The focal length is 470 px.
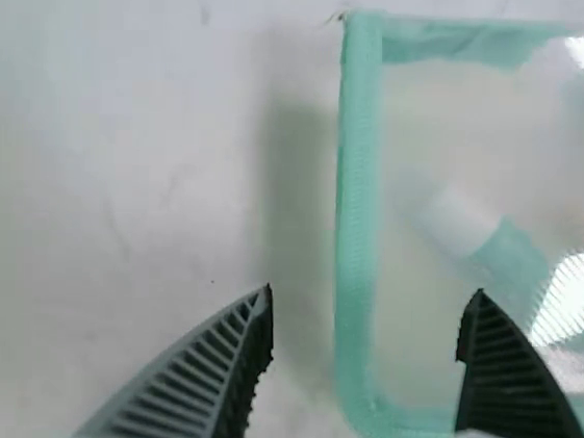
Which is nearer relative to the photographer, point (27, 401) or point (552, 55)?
point (27, 401)

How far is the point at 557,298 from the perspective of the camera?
0.184 m

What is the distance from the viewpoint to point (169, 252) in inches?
7.49

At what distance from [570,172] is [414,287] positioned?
0.281ft

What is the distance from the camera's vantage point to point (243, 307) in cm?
12.1

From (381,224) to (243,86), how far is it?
0.085m

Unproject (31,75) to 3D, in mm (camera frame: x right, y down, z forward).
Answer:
(-112, -62, 205)

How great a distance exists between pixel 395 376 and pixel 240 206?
90 millimetres

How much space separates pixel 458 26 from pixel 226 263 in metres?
0.150

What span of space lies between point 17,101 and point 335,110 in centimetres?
13.6

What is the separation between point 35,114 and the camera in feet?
0.661

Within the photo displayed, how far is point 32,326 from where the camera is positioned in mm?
183

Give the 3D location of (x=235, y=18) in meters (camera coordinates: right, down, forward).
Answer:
(-0.025, -0.091, 0.213)

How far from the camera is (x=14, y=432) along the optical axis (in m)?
0.175

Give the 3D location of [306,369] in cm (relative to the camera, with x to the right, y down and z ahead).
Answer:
(0.6, 5.8, 18.1)

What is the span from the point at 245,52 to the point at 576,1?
6.22 inches

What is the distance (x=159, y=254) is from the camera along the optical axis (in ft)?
0.624

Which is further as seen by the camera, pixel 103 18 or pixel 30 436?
pixel 103 18

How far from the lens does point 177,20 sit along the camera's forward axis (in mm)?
212

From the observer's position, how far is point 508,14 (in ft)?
0.710
